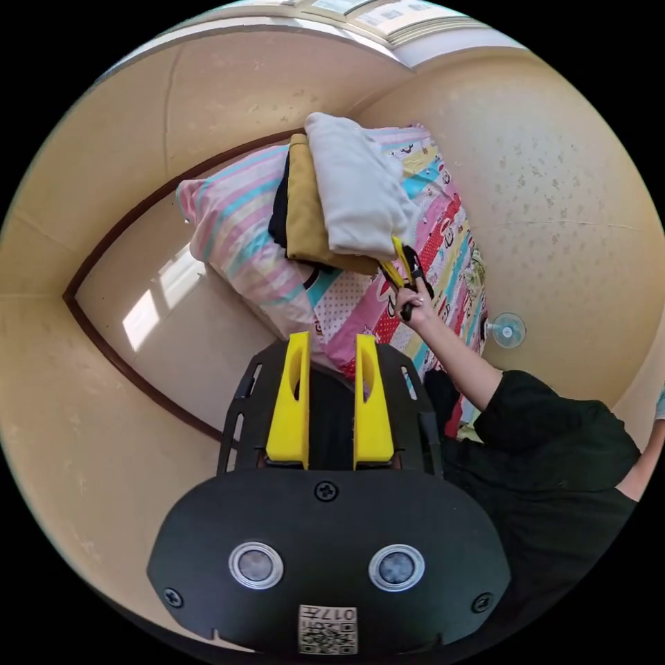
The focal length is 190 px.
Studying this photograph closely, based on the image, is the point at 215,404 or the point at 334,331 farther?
the point at 215,404

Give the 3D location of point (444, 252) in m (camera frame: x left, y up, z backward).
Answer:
(-0.603, 0.481, -0.927)

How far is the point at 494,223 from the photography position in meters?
1.032

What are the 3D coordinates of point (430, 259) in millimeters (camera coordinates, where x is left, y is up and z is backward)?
(-455, 383, -830)

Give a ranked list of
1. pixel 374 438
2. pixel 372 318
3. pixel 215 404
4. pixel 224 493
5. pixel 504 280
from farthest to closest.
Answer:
pixel 504 280, pixel 215 404, pixel 372 318, pixel 374 438, pixel 224 493

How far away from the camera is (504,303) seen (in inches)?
56.43

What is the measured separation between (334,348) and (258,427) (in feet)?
1.549

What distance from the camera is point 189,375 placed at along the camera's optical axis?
775 millimetres

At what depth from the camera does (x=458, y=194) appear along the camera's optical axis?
105.3 cm

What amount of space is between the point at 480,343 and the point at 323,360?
1802 mm

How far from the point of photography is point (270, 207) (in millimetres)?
345

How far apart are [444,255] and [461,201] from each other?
69.8 centimetres

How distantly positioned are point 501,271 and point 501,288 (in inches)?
6.89

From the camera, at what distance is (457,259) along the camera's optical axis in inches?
41.92

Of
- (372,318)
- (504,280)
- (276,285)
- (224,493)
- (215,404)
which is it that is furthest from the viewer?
(504,280)

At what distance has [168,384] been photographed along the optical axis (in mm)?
711

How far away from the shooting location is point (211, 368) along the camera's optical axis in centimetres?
83.8

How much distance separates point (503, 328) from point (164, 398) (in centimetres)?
253.4

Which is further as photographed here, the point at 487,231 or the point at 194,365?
the point at 487,231

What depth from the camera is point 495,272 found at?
130.9cm

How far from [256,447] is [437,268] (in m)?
1.066

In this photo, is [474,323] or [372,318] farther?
[474,323]

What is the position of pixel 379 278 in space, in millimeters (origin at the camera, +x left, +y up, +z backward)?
(-145, 204, -624)
